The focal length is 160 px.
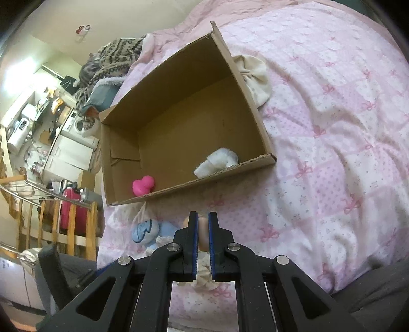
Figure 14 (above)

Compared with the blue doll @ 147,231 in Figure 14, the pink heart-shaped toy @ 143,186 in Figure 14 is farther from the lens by 3 in.
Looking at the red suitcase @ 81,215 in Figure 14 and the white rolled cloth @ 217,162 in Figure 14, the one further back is the red suitcase.
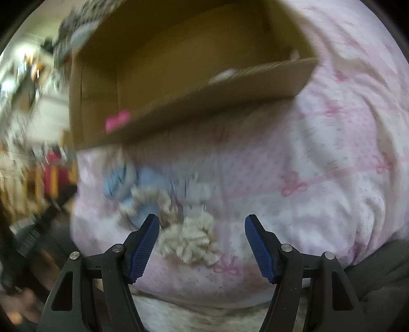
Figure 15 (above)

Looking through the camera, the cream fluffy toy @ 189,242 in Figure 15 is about 5 in away.
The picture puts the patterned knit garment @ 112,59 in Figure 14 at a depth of 24 in.
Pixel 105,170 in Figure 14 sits 11 in from the camera.
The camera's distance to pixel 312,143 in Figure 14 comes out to 7 in.
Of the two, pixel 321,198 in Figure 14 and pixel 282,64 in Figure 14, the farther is pixel 282,64 in Figure 14.
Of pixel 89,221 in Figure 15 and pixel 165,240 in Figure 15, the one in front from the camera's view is pixel 165,240 in Figure 15.
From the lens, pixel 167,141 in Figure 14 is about 12 in away.
